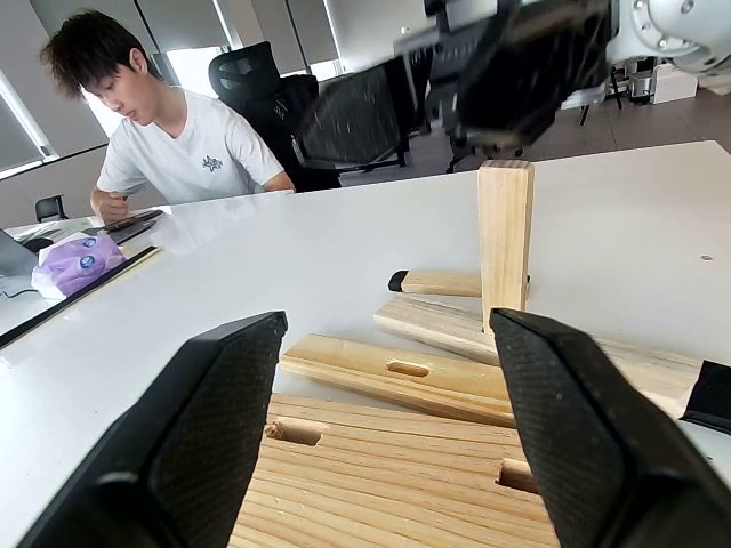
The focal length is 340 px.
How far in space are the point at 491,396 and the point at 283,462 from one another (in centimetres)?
12.3

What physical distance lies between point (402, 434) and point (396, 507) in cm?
3.8

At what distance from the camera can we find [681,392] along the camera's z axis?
194mm

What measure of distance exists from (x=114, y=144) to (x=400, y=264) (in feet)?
3.627

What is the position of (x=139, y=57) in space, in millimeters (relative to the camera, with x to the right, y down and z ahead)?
(-588, -593, 856)

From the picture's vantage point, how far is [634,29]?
0.517 feet

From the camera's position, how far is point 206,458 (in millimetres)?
61

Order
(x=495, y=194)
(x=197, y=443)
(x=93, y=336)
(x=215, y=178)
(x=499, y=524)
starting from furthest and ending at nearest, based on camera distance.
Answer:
1. (x=215, y=178)
2. (x=93, y=336)
3. (x=495, y=194)
4. (x=499, y=524)
5. (x=197, y=443)

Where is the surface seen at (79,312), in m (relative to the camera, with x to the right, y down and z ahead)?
(-0.441, 0.023, 0.513)

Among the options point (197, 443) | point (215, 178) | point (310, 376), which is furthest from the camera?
point (215, 178)

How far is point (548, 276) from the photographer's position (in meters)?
0.316

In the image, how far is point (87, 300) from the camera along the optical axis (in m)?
0.540

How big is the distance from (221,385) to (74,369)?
17.36 inches

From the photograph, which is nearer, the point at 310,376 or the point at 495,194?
the point at 495,194

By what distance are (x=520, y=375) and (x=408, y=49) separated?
0.456ft

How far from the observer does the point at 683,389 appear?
195mm

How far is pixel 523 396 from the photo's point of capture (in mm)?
79

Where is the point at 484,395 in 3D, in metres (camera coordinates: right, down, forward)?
(0.062, 0.057, 0.200)

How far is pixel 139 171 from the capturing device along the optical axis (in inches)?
42.01

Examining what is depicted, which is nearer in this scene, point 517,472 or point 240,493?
point 240,493

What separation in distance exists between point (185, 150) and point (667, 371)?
119.5cm

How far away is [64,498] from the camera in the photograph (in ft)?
0.147

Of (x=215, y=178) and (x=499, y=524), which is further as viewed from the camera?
(x=215, y=178)
